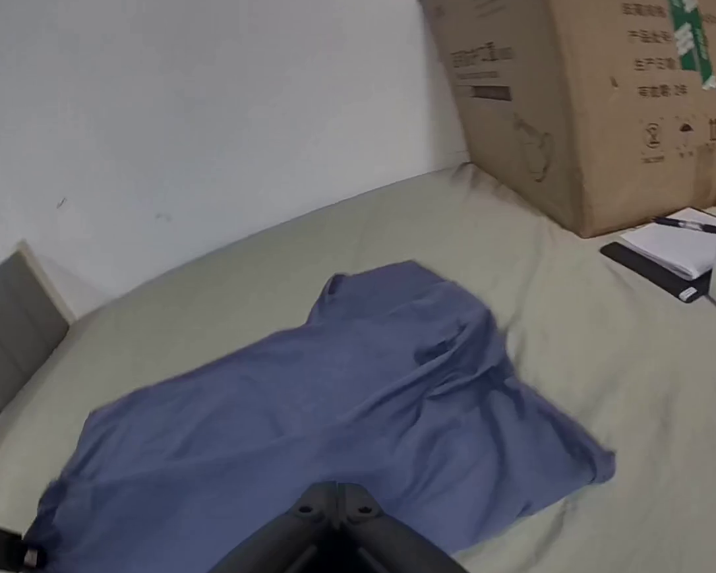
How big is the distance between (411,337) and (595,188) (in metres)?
0.36

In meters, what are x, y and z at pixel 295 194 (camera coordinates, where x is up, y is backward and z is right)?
(0.272, -1.068, -0.178)

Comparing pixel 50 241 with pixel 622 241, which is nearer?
pixel 622 241

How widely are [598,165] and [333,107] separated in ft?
2.35

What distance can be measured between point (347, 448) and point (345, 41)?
3.209ft

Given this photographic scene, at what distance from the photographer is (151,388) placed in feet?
1.75

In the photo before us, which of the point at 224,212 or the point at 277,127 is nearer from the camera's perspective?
the point at 277,127

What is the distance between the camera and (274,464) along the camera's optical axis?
1.108ft

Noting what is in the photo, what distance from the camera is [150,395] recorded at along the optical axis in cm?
51.7

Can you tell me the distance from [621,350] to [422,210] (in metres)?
0.54

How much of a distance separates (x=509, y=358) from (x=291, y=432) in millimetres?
241

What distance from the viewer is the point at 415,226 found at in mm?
729

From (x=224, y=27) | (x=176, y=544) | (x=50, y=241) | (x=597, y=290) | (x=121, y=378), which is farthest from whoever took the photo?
(x=50, y=241)

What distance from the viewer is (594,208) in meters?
0.49

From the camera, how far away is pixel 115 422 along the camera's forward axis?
48.3 cm

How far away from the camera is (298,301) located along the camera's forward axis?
2.008 ft

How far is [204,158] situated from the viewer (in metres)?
0.99

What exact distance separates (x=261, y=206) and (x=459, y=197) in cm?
57.9

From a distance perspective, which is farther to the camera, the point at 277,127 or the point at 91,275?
the point at 91,275

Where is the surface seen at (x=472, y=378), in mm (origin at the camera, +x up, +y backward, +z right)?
(-88, -352, 114)

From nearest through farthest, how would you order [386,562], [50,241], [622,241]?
[386,562] → [622,241] → [50,241]

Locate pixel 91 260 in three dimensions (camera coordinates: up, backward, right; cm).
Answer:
(11.7, -109.8, -92.5)

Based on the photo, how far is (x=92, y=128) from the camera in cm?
89.7
